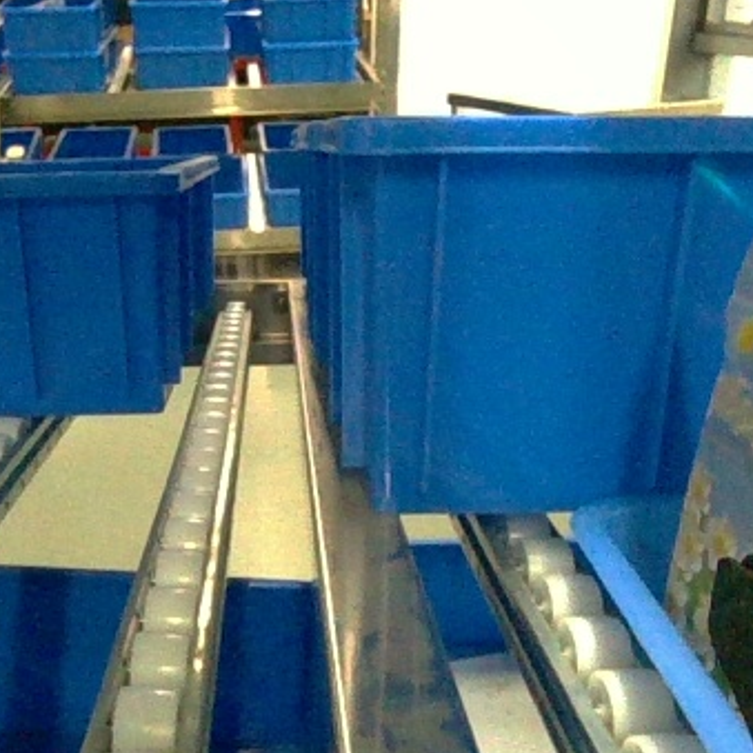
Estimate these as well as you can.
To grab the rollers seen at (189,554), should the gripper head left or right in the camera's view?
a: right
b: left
b: left
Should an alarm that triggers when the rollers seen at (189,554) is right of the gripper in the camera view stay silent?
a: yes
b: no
a: yes
